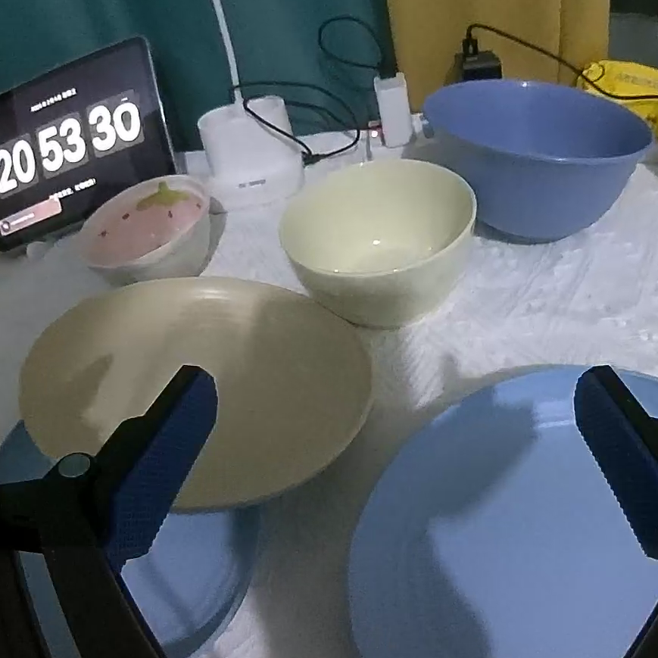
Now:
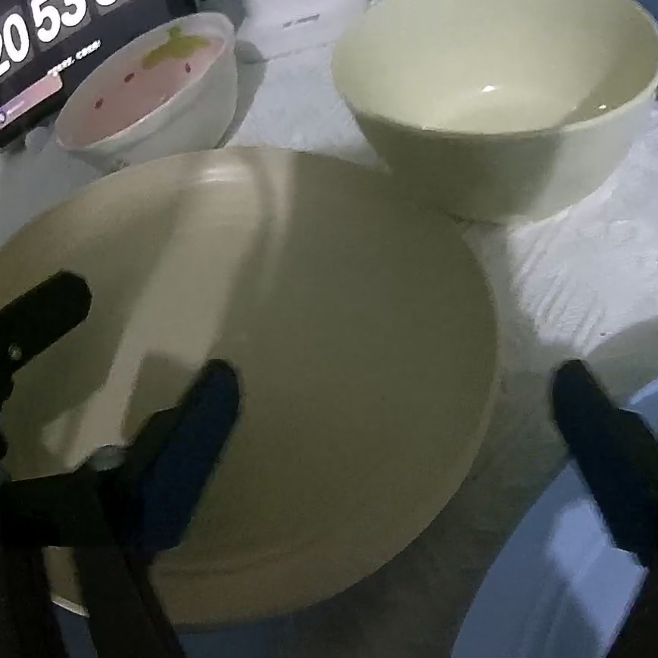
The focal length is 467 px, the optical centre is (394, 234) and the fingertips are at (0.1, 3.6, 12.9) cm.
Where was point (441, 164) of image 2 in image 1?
[342, 292]
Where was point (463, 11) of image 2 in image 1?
[360, 192]
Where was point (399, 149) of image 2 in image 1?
[316, 282]
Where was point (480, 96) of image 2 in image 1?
[370, 247]
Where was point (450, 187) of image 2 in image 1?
[349, 305]
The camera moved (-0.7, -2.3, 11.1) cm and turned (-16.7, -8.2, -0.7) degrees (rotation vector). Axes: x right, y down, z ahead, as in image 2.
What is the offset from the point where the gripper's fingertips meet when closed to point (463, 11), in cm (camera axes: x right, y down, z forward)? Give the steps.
In image 1: (360, 192)
Lens distortion: too large to triangulate
Estimated depth ≈ 18.8 cm
Right of the camera ≈ 3.0 cm
Down from the camera ≈ -9.9 cm
From the fingertips = (right, down, depth) - fingertips = (3.0, -9.9, 18.8) - (0.1, 3.6, 12.9) = (2.9, -13.5, 5.9) cm
Would closing now pinch that exact spot? no
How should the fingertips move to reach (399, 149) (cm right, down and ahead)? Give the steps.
In image 1: (316, 282)
Lens distortion: small
Without the rotation = (316, 282) rotated by (16.7, 8.2, 0.7) degrees = (384, 144)
Disparity in x = 384 - 399 = -15 px
Pixels from centre = 384 - 394 = -10 px
Depth = (focal length × move right - pixels from centre × move ahead) / disparity = (467 × (-0.7) - (-10) × 11.1) / (-15) = (-326.9 - (-111)) / (-15) = -215.9 / (-15) = 14.4 cm
Right of the camera = (x - centre x) × depth / focal length = (399 - 394) × 14.4 / 467 = 0.2 cm
Down from the camera = (y - centre y) × depth / focal length = (149 - 234) × 14.4 / 467 = -2.6 cm
From the fingertips = (right, down, depth) - fingertips = (0.2, -2.6, 14.4) - (0.1, 3.6, 12.9) = (0.1, -6.2, 1.5) cm
Would closing now pinch that exact spot? no
